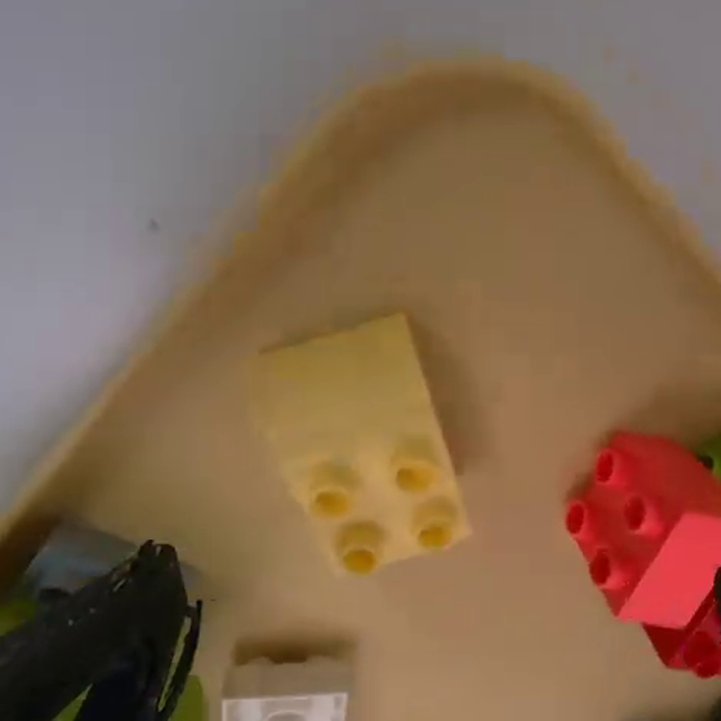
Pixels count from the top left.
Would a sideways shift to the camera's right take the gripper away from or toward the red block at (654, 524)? toward
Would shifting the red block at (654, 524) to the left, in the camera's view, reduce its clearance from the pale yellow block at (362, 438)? yes
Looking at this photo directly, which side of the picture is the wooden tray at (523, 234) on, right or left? right
